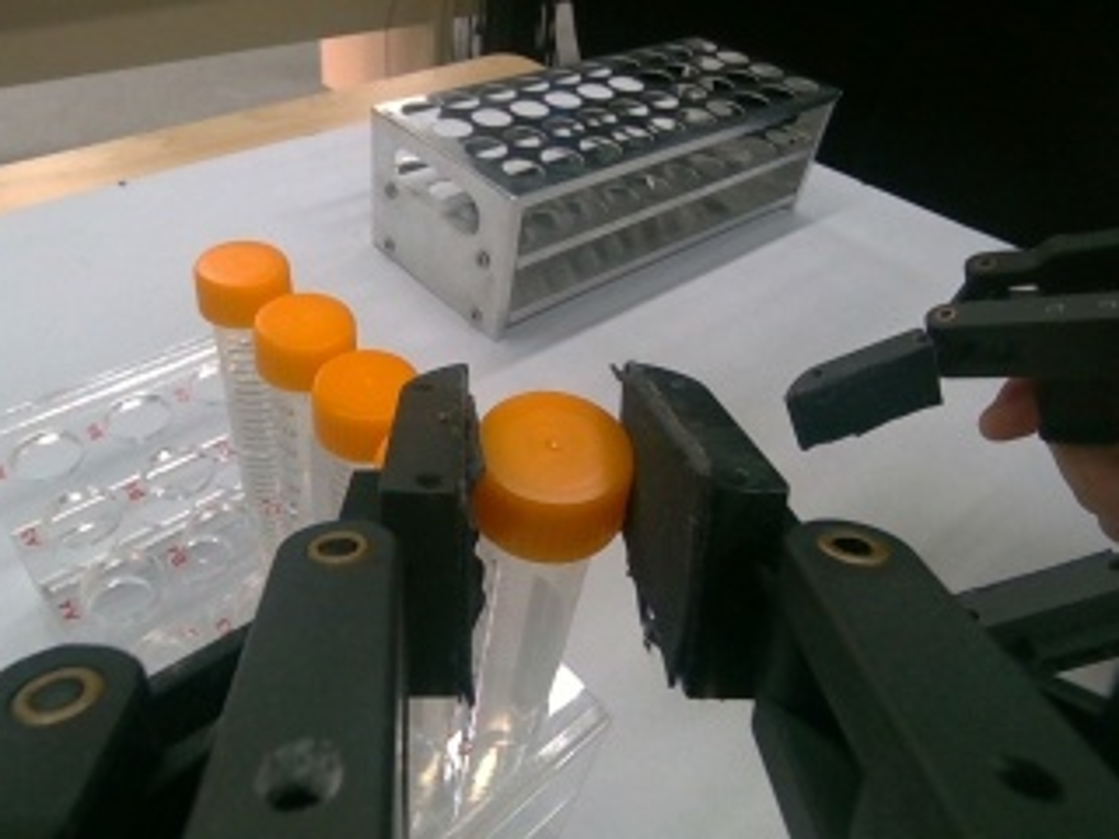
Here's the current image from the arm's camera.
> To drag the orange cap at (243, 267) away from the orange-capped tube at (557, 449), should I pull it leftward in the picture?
yes
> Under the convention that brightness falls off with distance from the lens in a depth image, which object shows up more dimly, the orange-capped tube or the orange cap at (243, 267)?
the orange cap
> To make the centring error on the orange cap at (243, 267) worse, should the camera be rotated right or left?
right
